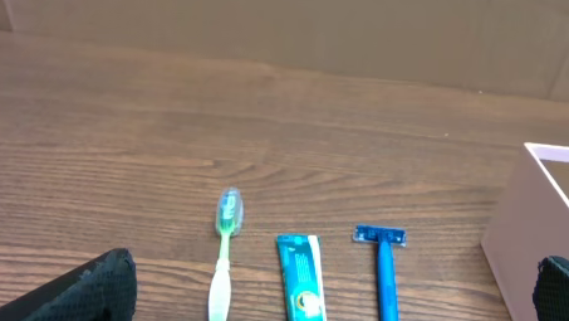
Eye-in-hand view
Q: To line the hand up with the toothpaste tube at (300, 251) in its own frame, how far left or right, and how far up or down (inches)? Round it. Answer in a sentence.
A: It's 1 inch to the left and 6 inches down in the gripper's frame.
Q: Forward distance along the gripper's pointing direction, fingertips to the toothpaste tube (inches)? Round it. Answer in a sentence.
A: That'd be 6 inches.
